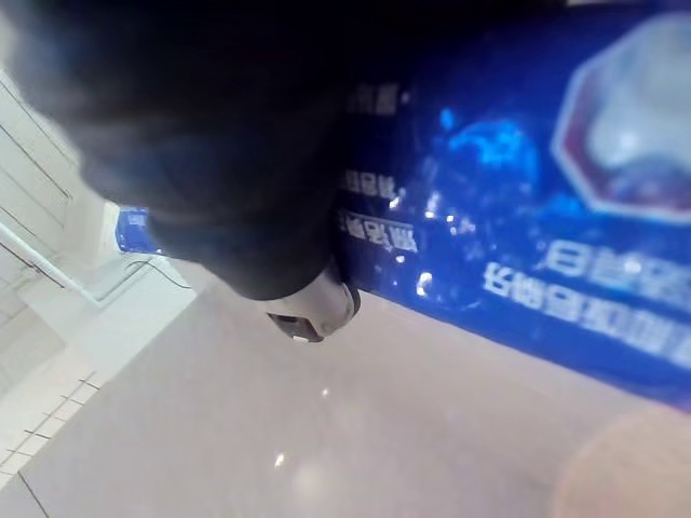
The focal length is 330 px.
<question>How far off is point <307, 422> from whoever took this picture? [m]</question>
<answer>0.942 m from the camera.</answer>
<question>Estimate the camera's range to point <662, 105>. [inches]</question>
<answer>1.6 in or so.</answer>
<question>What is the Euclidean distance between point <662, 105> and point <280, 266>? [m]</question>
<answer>0.068 m or so.</answer>
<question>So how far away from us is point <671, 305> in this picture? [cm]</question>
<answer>Looks like 4.8 cm.</answer>
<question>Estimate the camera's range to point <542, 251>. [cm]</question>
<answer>Close to 5.7 cm.</answer>
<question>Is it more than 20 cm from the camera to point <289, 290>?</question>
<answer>no</answer>
